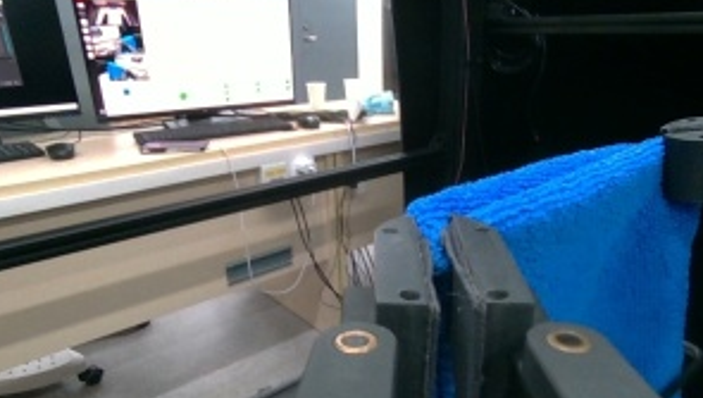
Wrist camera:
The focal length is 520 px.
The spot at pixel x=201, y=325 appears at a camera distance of 1.90 meters.
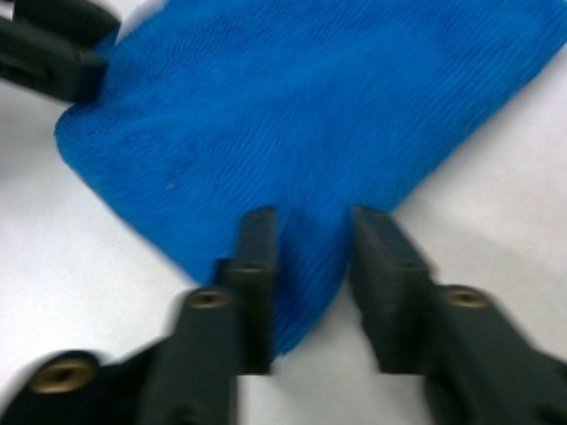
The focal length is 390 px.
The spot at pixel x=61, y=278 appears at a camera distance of 0.16 meters.
